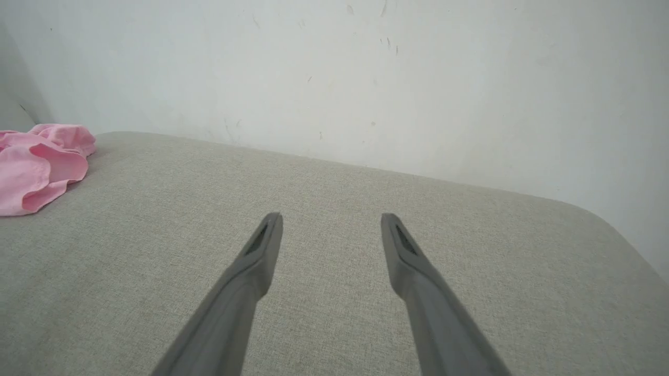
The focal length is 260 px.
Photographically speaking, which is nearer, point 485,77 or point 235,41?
point 485,77

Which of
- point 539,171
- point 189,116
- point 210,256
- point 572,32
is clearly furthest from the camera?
point 189,116

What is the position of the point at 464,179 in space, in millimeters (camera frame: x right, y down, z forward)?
(309, -17, 595)

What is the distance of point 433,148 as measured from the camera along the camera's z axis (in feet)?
1.893

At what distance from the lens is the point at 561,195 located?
555 mm

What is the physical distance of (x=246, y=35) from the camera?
21.60 inches

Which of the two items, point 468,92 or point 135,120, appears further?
point 135,120

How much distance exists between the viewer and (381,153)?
616 mm

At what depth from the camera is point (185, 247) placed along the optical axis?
0.281 m

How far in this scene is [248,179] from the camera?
40.3 centimetres

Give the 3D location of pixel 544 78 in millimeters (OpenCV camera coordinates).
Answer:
(385, -196, 450)

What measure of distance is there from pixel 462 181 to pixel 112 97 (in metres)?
0.995

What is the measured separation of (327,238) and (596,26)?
54.8 cm

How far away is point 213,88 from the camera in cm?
63.9

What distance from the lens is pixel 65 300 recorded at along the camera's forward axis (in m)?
0.233

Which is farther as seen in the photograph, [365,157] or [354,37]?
[365,157]

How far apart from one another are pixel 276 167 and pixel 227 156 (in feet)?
0.348

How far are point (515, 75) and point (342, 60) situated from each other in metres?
0.325

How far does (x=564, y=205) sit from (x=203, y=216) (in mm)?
560

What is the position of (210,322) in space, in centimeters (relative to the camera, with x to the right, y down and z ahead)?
(-3.0, 3.3, 6.2)

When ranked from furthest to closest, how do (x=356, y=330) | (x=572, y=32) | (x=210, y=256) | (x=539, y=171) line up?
(x=539, y=171) > (x=572, y=32) > (x=210, y=256) > (x=356, y=330)

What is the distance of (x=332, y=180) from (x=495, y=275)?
9.88 inches

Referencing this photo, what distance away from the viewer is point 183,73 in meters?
0.638
